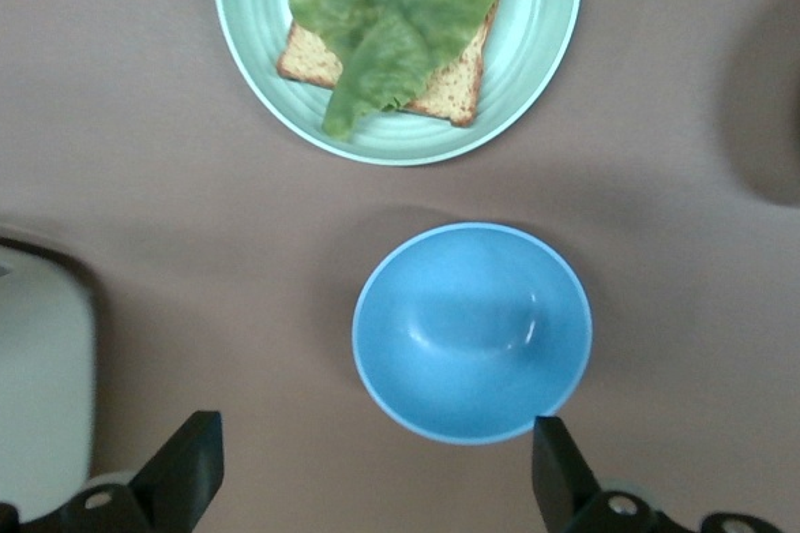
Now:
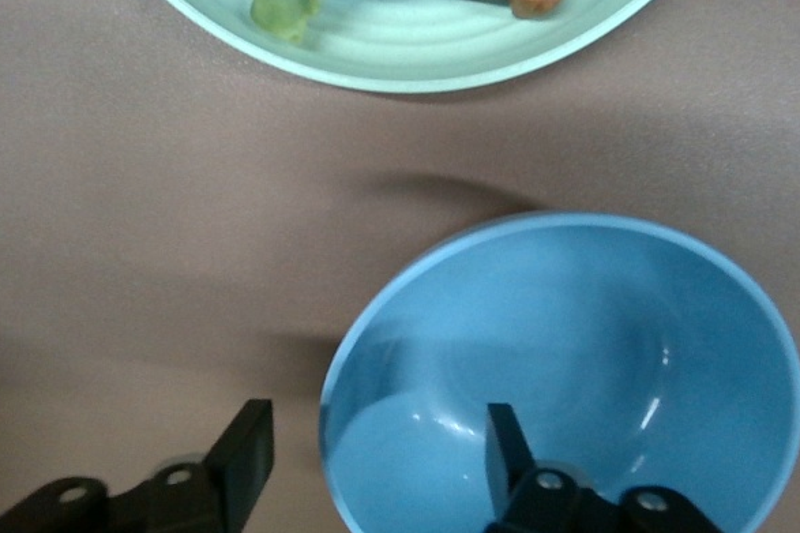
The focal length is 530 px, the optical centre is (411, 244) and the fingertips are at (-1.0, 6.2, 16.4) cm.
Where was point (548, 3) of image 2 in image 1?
[464, 124]
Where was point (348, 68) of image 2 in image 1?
[368, 153]
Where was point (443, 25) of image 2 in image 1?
[416, 129]
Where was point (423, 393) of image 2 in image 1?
[405, 323]
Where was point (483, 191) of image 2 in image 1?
[435, 213]
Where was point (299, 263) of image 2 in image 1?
[338, 252]
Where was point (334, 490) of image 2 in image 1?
[359, 366]
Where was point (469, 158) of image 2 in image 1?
[429, 197]
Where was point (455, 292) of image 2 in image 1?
[421, 267]
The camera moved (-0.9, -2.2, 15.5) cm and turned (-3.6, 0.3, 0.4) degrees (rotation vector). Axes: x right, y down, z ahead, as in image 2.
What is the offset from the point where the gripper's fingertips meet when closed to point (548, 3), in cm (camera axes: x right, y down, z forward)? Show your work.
In image 1: (464, 124)
Lens distortion: small
With the camera's turn undone = (464, 124) rotated by (3.6, -0.3, -0.4) degrees = (461, 88)
Parallax in x = 461 - 548 = -87 px
Pixels from centre = 461 - 411 = 50 px
Depth = (focal length × move right - pixels from centre × move ahead) / parallax = (530 × (-0.9) - 50 × 15.5) / (-87) = (-477 - 775) / (-87) = -1252 / (-87) = 14.4 cm
Right of the camera = (x - centre x) × depth / focal length = (548 - 411) × 14.4 / 530 = 3.7 cm
Down from the camera = (y - centre y) × depth / focal length = (3 - 244) × 14.4 / 530 = -6.5 cm
From the fingertips = (right, down, depth) - fingertips = (3.7, -6.5, 14.4) - (-1.0, 6.2, 16.4) = (4.7, -12.7, -2.0) cm
Is that point where the fingertips would close? no
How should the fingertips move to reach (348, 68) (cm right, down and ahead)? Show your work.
In image 1: (368, 153)
Lens distortion: small
With the camera's turn undone = (368, 153) rotated by (3.6, -0.3, -0.4) degrees = (364, 119)
Parallax in y = 119 - 68 = 51 px
Pixels from centre = 119 - 244 = -125 px
Depth = (focal length × move down - pixels from centre × move ahead) / parallax = (530 × (-2.2) - (-125) × 15.5) / 51 = (-1166 - (-1937.5)) / 51 = 771.5 / 51 = 15.1 cm
Right of the camera = (x - centre x) × depth / focal length = (348 - 411) × 15.1 / 530 = -1.8 cm
Down from the camera = (y - centre y) × depth / focal length = (68 - 244) × 15.1 / 530 = -5.0 cm
From the fingertips = (right, down, depth) - fingertips = (-1.8, -5.0, 15.1) - (-1.0, 6.2, 16.4) = (-0.8, -11.2, -1.3) cm
Is that point where the fingertips would close? no
